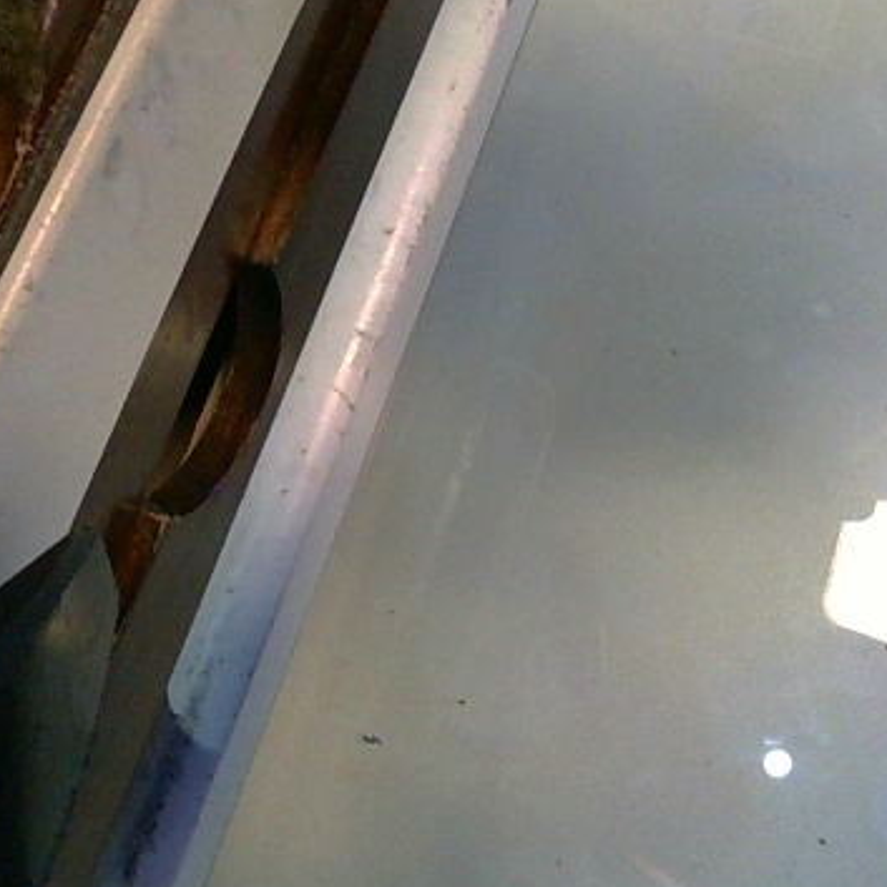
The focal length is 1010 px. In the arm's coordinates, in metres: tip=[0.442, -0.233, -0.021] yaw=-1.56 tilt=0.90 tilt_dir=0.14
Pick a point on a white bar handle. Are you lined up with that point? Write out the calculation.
White bar handle: at (363, 300)
Going straight down, the gripper lands at: (545, 670)
Gap right in the picture ≈ -0.014 m
Gap up in the picture ≈ 0.022 m
Picture right, in the arm's axes = (cos(yaw), sin(yaw)) = (cos(-1.56), sin(-1.56)) = (0.011, -1.000)
Picture up, in the arm's axes = (-sin(yaw), cos(yaw)) = (1.000, 0.011)
Move = gap right * picture right + gap up * picture up = -0.014 * (0.011, -1.000) + 0.022 * (1.000, 0.011) = (0.022, 0.014) m
Target = tip + move = (0.442, -0.233) + (0.022, 0.014) = (0.464, -0.219) m
Distance to move = sqrt(0.022^2 + 0.014^2) = 0.026 m
Lined up (within 0.02 m)? 0.026 >= 0.02, so no
